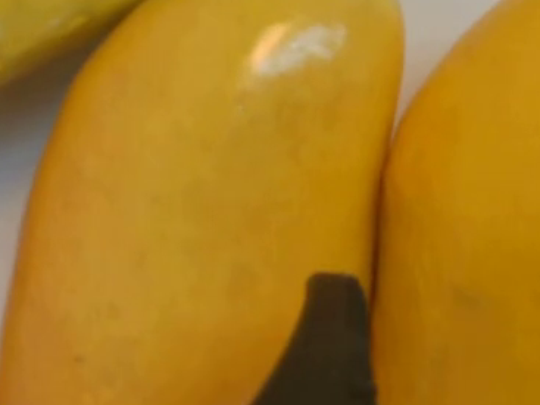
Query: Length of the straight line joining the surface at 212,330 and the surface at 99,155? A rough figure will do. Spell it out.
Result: Three centimetres.
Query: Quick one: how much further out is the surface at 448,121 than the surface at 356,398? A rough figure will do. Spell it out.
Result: Five centimetres.
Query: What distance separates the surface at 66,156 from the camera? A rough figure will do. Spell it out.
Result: Fourteen centimetres.
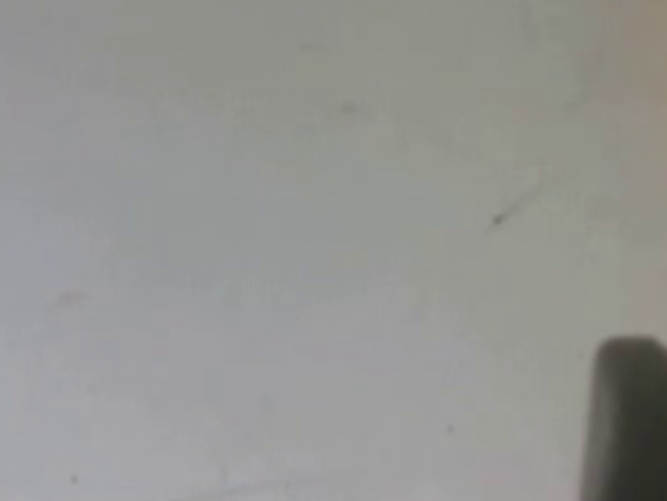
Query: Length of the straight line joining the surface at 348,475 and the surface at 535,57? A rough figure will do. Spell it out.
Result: Seven centimetres.
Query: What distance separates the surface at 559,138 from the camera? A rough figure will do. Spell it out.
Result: Twenty-two centimetres.
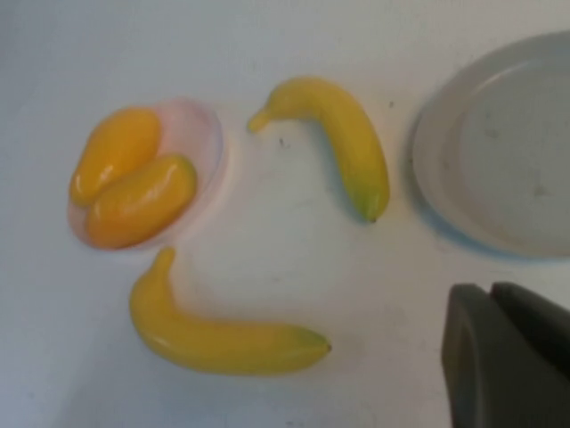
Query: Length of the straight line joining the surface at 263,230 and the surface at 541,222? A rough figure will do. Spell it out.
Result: Twenty-one centimetres.
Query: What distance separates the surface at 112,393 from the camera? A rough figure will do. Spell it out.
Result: Forty-five centimetres.
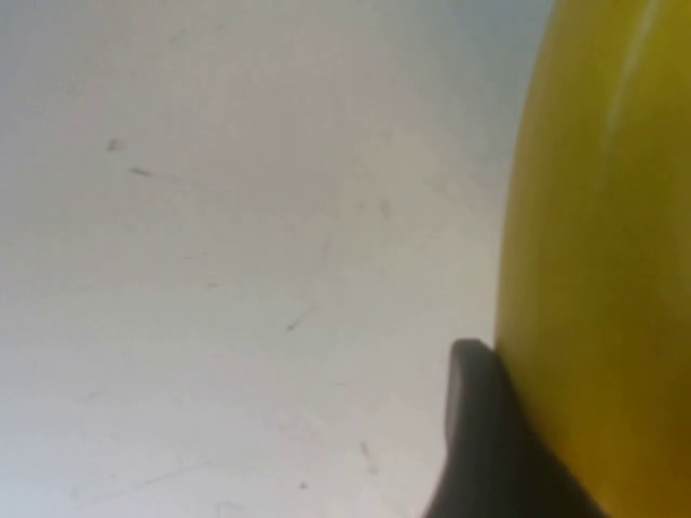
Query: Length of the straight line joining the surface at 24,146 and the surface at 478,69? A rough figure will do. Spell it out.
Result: Fourteen centimetres.
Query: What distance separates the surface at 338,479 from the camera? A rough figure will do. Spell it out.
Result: Twenty-two centimetres.
